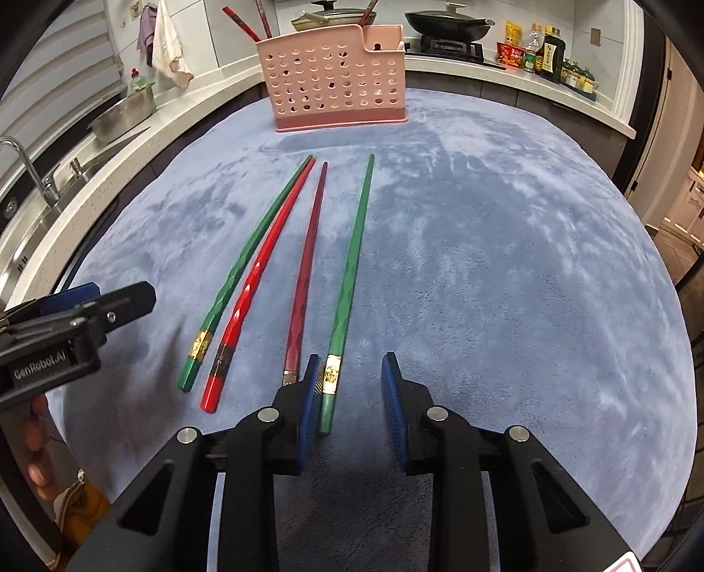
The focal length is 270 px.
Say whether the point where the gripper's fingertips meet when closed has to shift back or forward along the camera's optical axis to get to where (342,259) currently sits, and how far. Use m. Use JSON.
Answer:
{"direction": "forward", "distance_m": 0.043}

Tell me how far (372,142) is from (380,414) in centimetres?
26.5

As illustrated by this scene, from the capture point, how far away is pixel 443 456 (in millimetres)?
60

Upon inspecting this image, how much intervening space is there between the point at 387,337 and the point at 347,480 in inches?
2.93

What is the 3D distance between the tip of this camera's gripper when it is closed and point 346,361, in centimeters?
0.8

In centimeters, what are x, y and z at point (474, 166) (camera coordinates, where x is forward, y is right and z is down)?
(21.9, 11.4, -12.2)

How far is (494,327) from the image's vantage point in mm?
134

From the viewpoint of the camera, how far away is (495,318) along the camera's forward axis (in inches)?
5.40

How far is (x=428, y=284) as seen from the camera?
155mm

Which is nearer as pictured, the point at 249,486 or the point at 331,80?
the point at 249,486

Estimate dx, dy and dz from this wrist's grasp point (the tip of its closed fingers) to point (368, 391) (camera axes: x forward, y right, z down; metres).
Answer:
(-0.005, 0.006, 0.009)

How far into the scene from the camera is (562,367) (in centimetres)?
11.4

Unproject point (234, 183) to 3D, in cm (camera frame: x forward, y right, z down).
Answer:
(24.5, -12.3, -11.6)

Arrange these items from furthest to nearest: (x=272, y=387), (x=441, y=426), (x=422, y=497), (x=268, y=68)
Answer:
1. (x=268, y=68)
2. (x=272, y=387)
3. (x=422, y=497)
4. (x=441, y=426)

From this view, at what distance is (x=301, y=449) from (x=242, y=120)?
1.726 ft

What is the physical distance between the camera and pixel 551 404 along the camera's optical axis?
0.10 m

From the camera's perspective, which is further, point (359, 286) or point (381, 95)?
point (381, 95)

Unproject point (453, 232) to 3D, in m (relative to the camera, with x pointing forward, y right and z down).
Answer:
(0.176, 0.069, -0.044)

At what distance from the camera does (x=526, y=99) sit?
536mm

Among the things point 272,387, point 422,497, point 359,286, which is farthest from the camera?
point 359,286

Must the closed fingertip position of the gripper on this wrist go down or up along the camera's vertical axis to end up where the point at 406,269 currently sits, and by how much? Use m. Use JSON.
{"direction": "up", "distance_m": 0.052}

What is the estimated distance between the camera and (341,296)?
0.15 metres

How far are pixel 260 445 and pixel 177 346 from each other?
0.12m

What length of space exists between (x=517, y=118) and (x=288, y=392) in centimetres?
49.8

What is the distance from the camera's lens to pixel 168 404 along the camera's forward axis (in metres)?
0.13

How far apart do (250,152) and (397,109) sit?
196mm

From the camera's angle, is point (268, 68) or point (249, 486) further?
point (268, 68)
